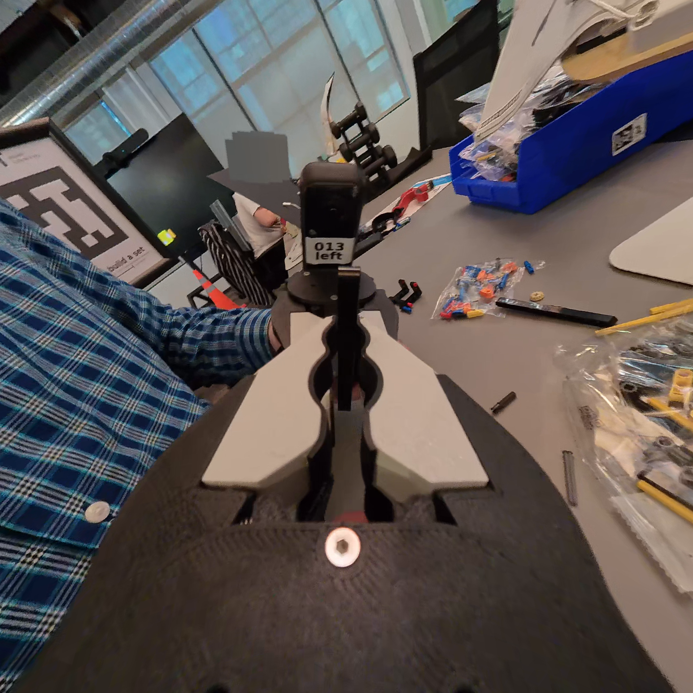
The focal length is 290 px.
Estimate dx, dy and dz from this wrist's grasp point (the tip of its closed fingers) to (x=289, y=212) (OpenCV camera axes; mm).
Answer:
(-185, -420, 790)

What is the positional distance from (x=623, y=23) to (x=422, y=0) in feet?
18.52

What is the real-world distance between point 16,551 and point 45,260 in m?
0.26

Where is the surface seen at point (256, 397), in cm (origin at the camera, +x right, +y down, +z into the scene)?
(-2.6, 1.5, 8.5)

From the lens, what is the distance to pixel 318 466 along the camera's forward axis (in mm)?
72

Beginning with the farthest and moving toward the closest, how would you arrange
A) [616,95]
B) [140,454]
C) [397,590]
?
1. [616,95]
2. [140,454]
3. [397,590]

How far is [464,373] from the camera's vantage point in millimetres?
282

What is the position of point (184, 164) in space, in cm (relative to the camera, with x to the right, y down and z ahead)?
(-172.0, -194.3, 309.6)

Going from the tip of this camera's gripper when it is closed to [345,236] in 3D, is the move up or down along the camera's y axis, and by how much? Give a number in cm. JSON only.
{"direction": "up", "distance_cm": 7.1}

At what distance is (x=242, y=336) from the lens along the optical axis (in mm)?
336

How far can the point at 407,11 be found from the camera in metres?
3.83

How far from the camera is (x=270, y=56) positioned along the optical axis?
392.1 cm

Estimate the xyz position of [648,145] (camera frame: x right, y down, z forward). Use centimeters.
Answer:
(40.8, -27.1, 39.3)

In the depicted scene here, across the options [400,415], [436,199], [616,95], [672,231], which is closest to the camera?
[400,415]

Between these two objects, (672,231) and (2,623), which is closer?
(2,623)

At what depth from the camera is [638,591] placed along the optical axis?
0.451ft

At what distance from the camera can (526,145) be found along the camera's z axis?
36.1cm

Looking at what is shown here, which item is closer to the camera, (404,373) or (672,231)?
(404,373)

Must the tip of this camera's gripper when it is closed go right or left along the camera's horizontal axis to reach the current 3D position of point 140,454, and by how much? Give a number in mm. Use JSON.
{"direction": "left", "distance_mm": 144}

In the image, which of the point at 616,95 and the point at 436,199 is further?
the point at 436,199

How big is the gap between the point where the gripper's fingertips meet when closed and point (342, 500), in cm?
18.1

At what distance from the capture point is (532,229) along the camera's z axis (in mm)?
396

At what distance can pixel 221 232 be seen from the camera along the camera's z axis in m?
2.17

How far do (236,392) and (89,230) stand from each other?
2.369ft

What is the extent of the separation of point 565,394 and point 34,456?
13.33 inches

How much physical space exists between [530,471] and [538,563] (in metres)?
0.02

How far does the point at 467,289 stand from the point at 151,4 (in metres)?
4.78
